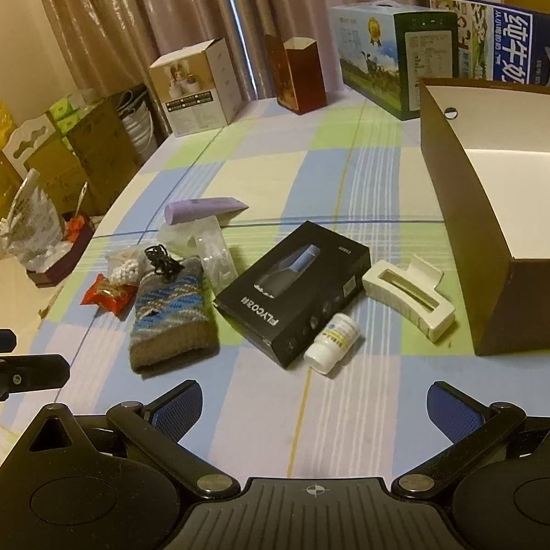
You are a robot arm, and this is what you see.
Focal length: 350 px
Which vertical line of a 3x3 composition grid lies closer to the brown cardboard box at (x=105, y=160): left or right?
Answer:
left
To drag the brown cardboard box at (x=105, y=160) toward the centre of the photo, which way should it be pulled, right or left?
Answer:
right
